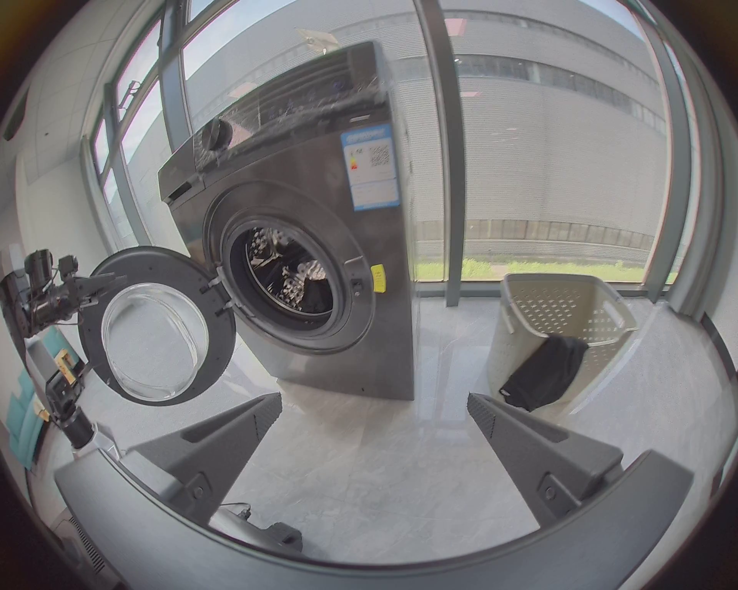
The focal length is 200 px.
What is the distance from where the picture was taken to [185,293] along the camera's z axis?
0.392 m

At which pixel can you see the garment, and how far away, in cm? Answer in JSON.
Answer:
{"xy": [547, 370], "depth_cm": 32.7}

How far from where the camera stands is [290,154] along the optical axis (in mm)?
248

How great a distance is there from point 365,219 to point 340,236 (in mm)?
53

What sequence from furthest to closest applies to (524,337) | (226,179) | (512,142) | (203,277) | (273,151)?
(512,142) > (203,277) > (524,337) > (226,179) > (273,151)

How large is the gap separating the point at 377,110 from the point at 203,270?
20.48 inches

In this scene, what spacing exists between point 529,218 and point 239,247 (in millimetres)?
1112

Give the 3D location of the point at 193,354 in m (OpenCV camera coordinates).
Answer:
(-0.415, 0.142, 0.367)

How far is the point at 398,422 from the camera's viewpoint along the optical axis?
0.564m

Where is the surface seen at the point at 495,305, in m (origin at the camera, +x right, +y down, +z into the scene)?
(0.640, 0.056, 0.913)

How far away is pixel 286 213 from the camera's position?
1.050 ft

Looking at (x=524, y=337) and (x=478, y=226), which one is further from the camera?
(x=478, y=226)

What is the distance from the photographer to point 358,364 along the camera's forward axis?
523 millimetres

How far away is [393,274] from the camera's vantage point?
33.9 cm

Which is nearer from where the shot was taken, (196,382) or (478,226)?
(196,382)

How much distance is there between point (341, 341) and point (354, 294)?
0.159 m

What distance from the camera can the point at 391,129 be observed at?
8.22 inches

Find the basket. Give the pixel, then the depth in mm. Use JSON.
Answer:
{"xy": [530, 308], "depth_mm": 550}

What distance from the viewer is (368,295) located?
0.381m
